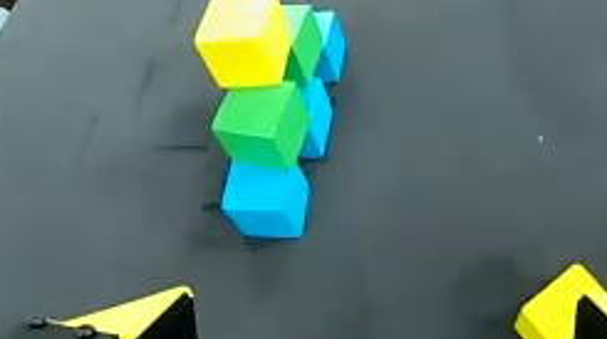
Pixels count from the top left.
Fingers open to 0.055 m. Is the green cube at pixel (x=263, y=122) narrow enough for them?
yes
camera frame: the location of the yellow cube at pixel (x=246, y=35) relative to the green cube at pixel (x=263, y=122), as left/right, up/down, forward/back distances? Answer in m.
left by 0.005 m, up by 0.035 m, back by 0.010 m
